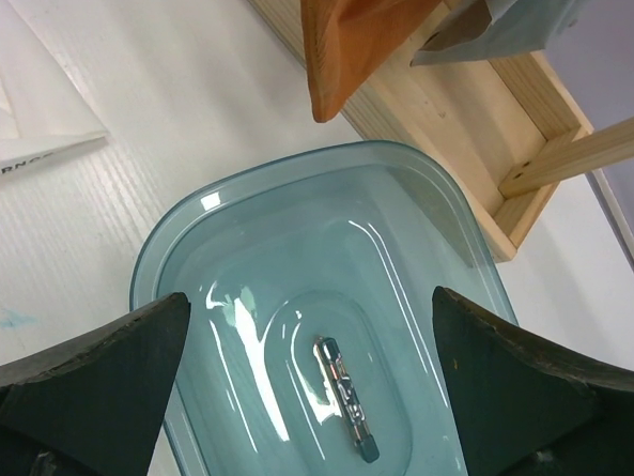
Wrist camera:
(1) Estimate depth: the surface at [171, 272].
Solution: 0.257 meters
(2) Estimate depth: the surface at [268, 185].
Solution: 0.270 meters
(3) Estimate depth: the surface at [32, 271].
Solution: 0.275 meters
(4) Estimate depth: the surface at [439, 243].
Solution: 0.421 meters
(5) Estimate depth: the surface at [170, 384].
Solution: 0.132 meters
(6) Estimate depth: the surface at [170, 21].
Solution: 0.352 meters
